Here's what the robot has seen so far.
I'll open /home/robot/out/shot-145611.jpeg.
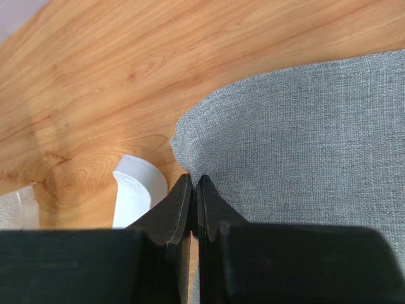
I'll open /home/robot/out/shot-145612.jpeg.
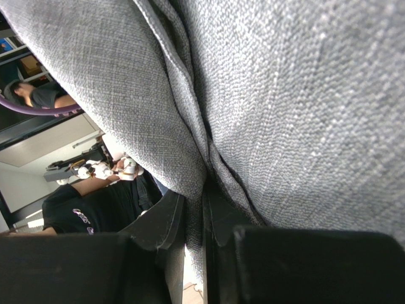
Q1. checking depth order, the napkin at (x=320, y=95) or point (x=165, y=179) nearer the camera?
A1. napkin at (x=320, y=95)

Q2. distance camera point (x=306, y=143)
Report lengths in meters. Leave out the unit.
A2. 0.072

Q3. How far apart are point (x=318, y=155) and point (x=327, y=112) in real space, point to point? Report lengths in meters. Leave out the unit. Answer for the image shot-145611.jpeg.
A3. 0.022

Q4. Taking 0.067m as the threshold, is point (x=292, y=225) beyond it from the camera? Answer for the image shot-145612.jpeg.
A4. yes

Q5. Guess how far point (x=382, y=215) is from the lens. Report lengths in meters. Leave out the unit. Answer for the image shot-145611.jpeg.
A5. 0.129

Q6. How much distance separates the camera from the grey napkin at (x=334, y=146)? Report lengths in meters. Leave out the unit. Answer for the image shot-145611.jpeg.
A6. 0.136

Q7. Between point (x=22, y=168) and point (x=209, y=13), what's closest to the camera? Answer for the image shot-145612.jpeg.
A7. point (x=209, y=13)

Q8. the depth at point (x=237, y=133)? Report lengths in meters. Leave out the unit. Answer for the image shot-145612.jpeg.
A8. 0.097

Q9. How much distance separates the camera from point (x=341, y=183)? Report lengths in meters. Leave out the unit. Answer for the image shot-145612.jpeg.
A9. 0.069

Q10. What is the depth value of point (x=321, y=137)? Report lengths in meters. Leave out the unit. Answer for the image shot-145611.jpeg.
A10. 0.137

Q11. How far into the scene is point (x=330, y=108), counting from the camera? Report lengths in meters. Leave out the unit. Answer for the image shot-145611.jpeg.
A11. 0.135

